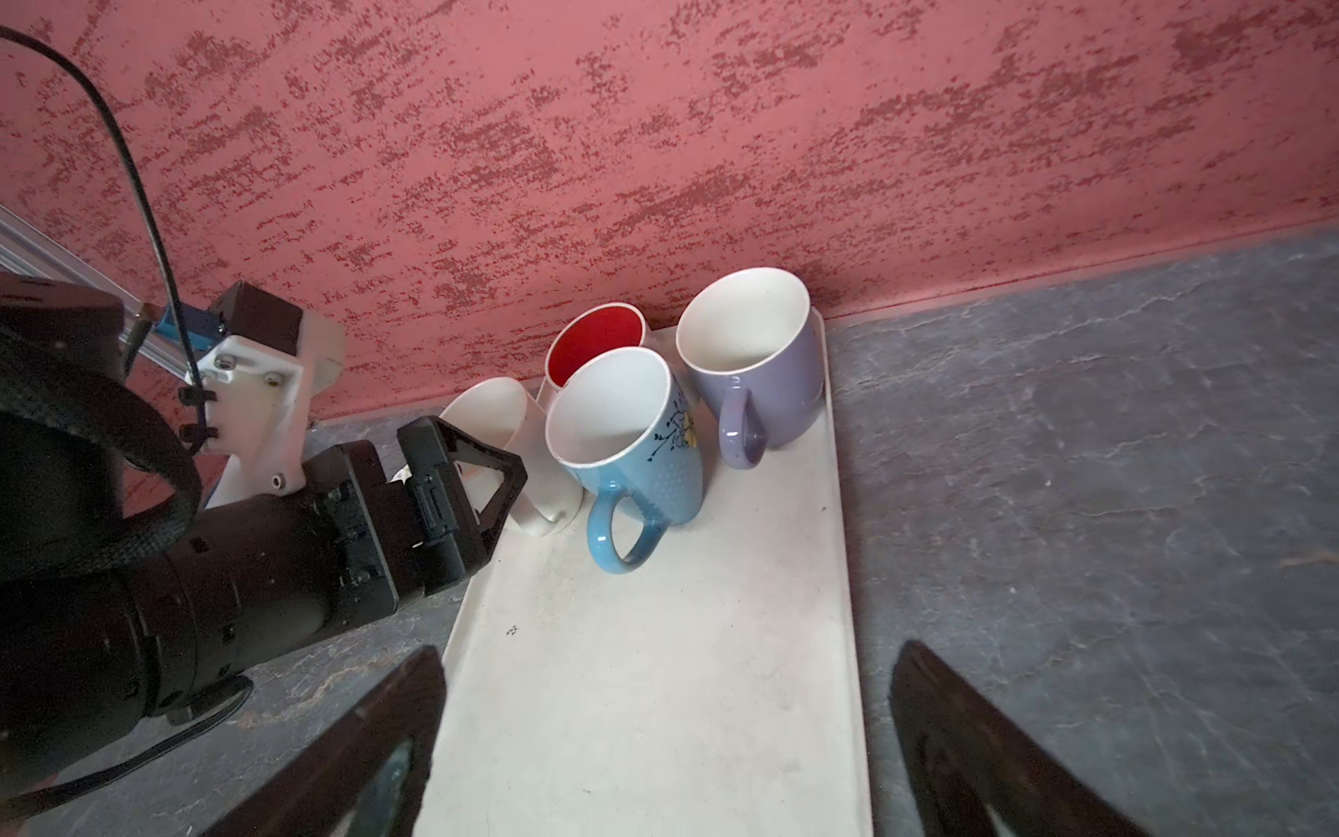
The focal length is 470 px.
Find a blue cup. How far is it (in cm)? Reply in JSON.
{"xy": [621, 411], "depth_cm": 31.0}
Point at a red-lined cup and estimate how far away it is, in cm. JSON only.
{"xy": [611, 326], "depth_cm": 37.9}
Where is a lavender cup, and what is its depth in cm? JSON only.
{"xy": [746, 335], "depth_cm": 33.7}
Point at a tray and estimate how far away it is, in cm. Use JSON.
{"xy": [653, 699], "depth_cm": 26.8}
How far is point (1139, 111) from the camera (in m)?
0.268
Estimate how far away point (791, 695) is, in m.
0.243
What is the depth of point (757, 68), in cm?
27.8
